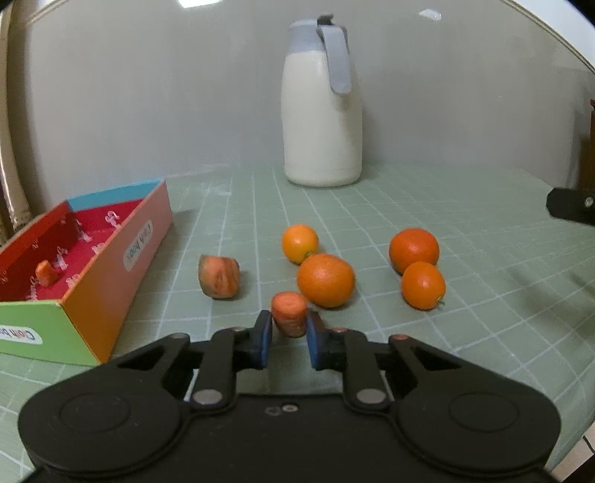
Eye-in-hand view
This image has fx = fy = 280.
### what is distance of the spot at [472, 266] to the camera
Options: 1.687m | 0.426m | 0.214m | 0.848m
0.214m

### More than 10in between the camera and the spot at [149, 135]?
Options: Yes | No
Yes

